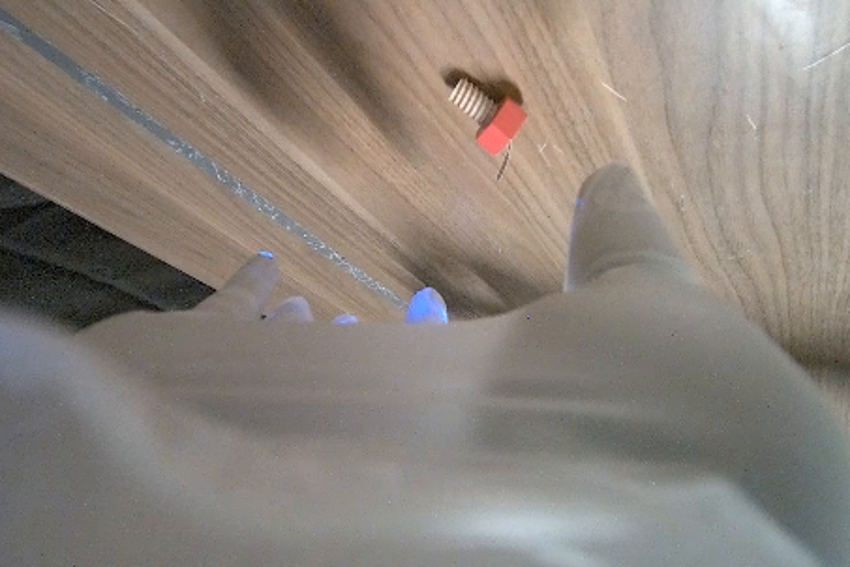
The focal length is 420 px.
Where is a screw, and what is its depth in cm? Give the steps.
Location: (501, 117)
Endpoints: (457, 83), (513, 138)
Size in pixels = sqrt((513 - 457)^2 + (138 - 83)^2) = 78 px
Physical size: about 3.5 cm
Distance = focal length * physical size / size in pixels = 420 * 3.5 / 78 = 18.8 cm
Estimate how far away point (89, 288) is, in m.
0.469
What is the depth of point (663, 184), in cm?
21.9
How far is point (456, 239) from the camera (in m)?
0.315
